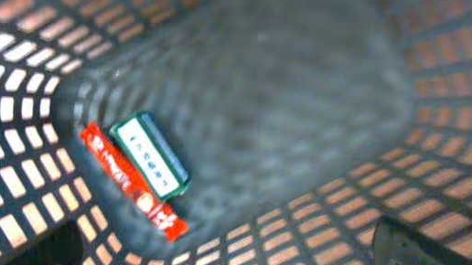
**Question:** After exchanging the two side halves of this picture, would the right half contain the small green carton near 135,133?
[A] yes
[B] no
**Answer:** A

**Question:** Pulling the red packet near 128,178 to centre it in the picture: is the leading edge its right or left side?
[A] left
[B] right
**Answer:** B

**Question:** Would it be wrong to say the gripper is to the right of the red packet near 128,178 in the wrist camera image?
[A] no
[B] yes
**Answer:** A

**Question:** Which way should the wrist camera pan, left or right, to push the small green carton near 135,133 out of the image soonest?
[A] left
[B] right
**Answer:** B

